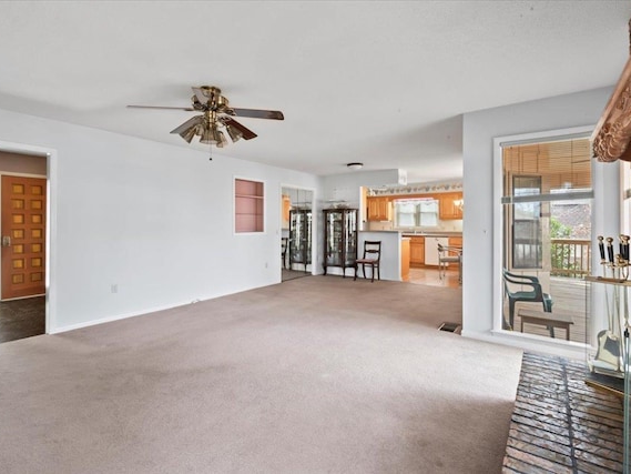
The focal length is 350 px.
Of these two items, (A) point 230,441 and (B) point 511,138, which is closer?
(A) point 230,441

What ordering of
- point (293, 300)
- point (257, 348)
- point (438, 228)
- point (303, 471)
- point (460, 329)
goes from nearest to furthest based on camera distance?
1. point (303, 471)
2. point (257, 348)
3. point (460, 329)
4. point (293, 300)
5. point (438, 228)

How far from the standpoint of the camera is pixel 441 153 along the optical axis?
595cm

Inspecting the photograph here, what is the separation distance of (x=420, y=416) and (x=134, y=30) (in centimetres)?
303

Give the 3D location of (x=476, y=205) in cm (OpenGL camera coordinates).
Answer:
(171, 33, -381)

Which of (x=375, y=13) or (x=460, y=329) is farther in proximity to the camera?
(x=460, y=329)

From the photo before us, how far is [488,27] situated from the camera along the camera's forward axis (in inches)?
86.2

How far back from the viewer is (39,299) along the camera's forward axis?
5.72m

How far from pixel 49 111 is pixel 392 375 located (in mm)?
4268

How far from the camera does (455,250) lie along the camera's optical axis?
850cm

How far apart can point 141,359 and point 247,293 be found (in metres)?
3.01

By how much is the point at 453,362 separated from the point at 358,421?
1343 millimetres

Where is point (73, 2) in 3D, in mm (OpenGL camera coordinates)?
(-1327, 1282, -1869)

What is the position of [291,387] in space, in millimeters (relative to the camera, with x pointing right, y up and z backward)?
(-188, -1141, -2641)

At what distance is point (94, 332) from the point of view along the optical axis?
393 centimetres

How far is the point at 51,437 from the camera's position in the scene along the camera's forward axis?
1.99 metres

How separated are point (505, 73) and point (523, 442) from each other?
2630 millimetres

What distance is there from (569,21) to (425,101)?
1.38m

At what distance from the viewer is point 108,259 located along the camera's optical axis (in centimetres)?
441

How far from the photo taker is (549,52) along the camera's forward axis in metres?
2.54

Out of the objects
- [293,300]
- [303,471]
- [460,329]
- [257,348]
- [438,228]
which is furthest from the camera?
[438,228]

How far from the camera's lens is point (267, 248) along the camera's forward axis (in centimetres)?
702

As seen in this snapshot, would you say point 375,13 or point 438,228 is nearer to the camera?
point 375,13
